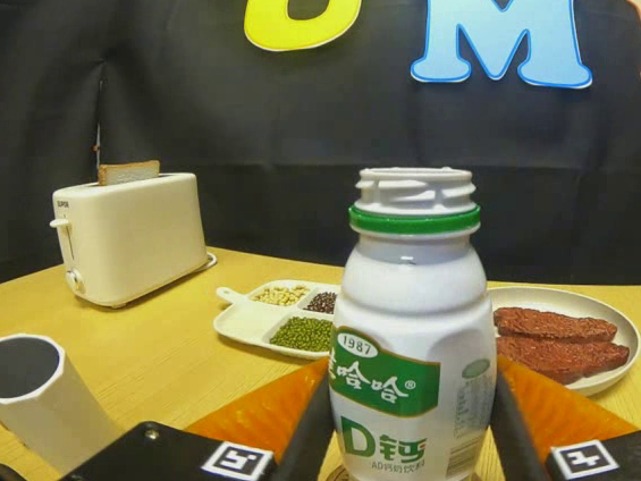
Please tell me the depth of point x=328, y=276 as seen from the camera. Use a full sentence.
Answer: Relative to the camera, point x=328, y=276 sits at a depth of 56.3 centimetres.
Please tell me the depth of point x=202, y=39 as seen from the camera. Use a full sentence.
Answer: Relative to the camera, point x=202, y=39 sits at a depth of 81.4 centimetres.
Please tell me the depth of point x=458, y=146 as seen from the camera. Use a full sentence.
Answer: Relative to the camera, point x=458, y=146 sits at a depth of 63.4 centimetres.
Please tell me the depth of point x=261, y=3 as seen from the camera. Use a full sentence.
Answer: Relative to the camera, point x=261, y=3 sits at a depth of 73.1 centimetres.
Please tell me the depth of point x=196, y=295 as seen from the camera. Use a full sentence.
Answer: Relative to the camera, point x=196, y=295 sits at a depth of 53.1 centimetres.
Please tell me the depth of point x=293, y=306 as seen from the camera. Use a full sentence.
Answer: Relative to the camera, point x=293, y=306 sits at a depth of 42.4 centimetres.
